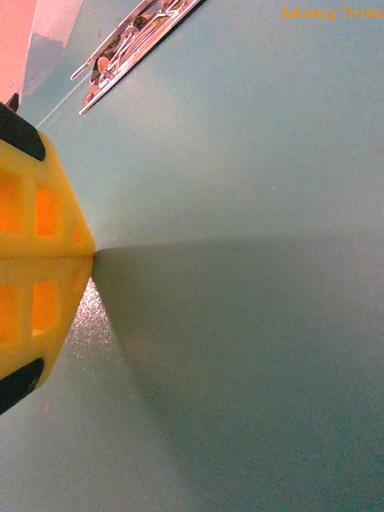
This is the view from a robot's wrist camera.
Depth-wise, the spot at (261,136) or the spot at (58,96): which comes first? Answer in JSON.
{"estimate": "spot at (261,136)"}
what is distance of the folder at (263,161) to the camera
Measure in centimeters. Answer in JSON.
{"estimate_cm": 6.3}
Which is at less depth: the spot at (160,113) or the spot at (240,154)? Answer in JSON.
{"estimate": "spot at (240,154)"}
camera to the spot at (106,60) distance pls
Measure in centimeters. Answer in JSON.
{"estimate_cm": 16.1}
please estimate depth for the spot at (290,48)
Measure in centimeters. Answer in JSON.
{"estimate_cm": 7.5}
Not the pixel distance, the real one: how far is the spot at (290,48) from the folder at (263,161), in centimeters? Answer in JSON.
{"estimate_cm": 3.4}
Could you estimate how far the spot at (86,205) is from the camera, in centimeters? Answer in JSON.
{"estimate_cm": 11.4}
